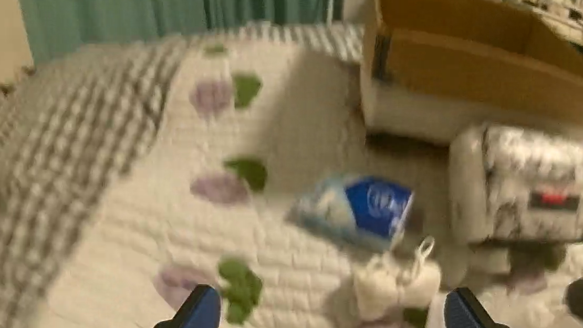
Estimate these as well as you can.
Q: To lose sight of the cardboard box at (447,62) as quickly as possible by panning, which way should the camera go, right or left?
A: left
Q: Reading the photo right to left like a line of Arabic text, do you come to the cardboard box at (447,62) after or before the photo's centre?
A: before
